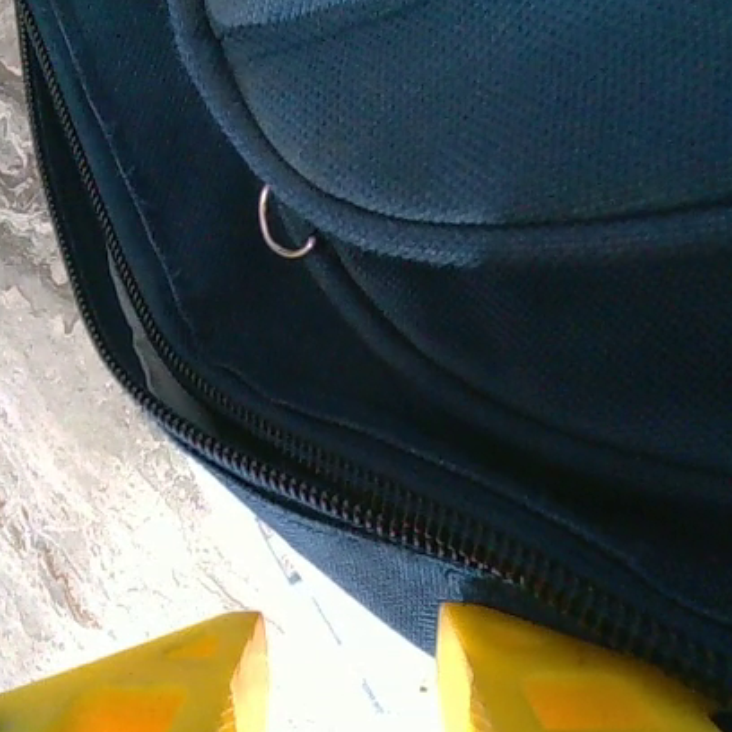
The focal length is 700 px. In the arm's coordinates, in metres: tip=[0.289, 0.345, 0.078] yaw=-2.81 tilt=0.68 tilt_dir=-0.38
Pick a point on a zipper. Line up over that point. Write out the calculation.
Zipper: at (291, 476)
Going straight down, the gripper lands at: (399, 612)
Error right in the picture: about -0.008 m
Error up in the picture: about 0.022 m
Picture right, in the arm's axes = (cos(yaw), sin(yaw)) = (cos(-2.81), sin(-2.81)) = (-0.946, -0.326)
Picture up, in the arm's axes = (-sin(yaw), cos(yaw)) = (0.326, -0.946)
Move = error right * picture right + error up * picture up = -0.008 * (-0.946, -0.326) + 0.022 * (0.326, -0.946) = (0.015, -0.018) m
New position = tip + move = (0.289, 0.345) + (0.015, -0.018) = (0.304, 0.327) m
Length of the move = sqrt(0.015^2 + (-0.018)^2) = 0.023 m
Already lined up (within 0.02 m)? 0.023 >= 0.02, so no
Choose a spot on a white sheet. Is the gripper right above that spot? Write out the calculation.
White sheet: at (318, 655)
Going straight down, the gripper lands at: (399, 612)
Error right in the picture: about -0.047 m
Error up in the picture: about -0.033 m
Picture right, in the arm's axes = (cos(yaw), sin(yaw)) = (cos(-2.81), sin(-2.81)) = (-0.946, -0.326)
Picture up, in the arm's axes = (-sin(yaw), cos(yaw)) = (0.326, -0.946)
Move = error right * picture right + error up * picture up = -0.047 * (-0.946, -0.326) + (-0.033) * (0.326, -0.946) = (0.034, 0.047) m
New position = tip + move = (0.289, 0.345) + (0.034, 0.047) = (0.323, 0.392) m
Length of the move = sqrt(0.034^2 + 0.047^2) = 0.058 m
Lined up (within 0.02 m)? 0.058 >= 0.02, so no
